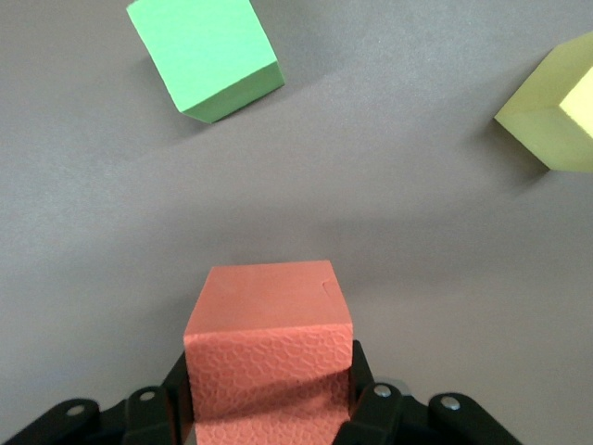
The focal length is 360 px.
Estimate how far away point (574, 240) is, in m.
0.265
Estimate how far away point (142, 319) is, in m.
0.283
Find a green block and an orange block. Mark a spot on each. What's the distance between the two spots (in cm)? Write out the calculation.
Green block: at (210, 51), depth ≈ 18.5 cm
Orange block: at (269, 336), depth ≈ 11.8 cm
Offset across the image ≈ 13.1 cm
Depth offset = 18.5 - 11.8 = 6.7 cm
Distance = √(offset across the image² + depth offset²) = √(13.1² + 6.7²) = 14.7 cm
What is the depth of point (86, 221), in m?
0.267
